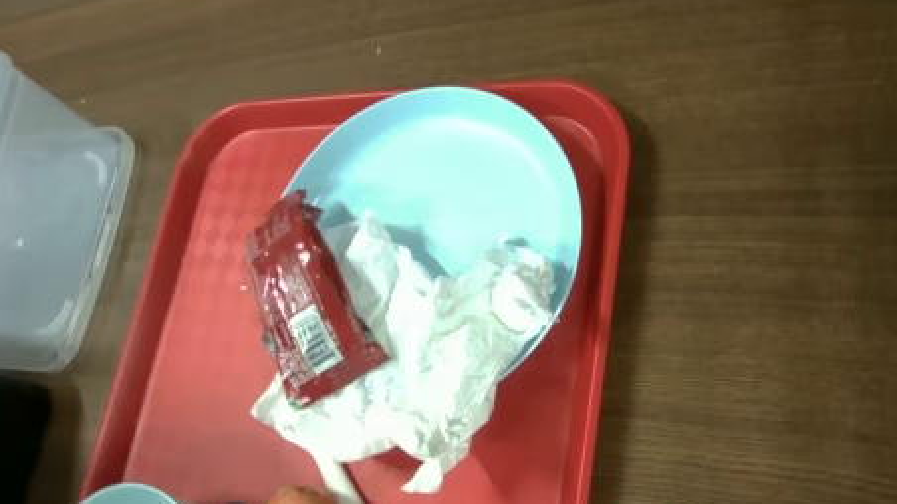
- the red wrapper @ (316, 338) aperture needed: 1.8 inches.
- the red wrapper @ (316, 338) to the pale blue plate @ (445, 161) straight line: 4.9 inches.
